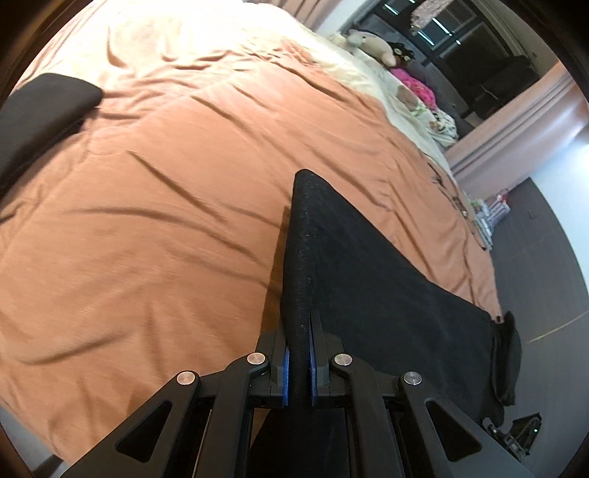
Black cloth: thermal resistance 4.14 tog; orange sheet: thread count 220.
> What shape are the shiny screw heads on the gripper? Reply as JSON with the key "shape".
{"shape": "round"}
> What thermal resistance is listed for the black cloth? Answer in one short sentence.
The black cloth's thermal resistance is listed as 4.14 tog.
> Depth of the spot at pixel column 422, row 172 from the viewer (inches)?
22.9
> What's the distance to the orange bed cover seen at column 147, row 220 from the camera position (inches)?
6.1
> Tell me the distance between the spot at pixel column 476, row 263 and the orange bed cover seen at column 147, row 220. Answer in inches.
33.8
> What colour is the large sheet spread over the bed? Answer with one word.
Orange
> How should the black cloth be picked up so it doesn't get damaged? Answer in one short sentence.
Pinch a fold of the cloth gently and lift it slowly so it doesn't snag or tear.
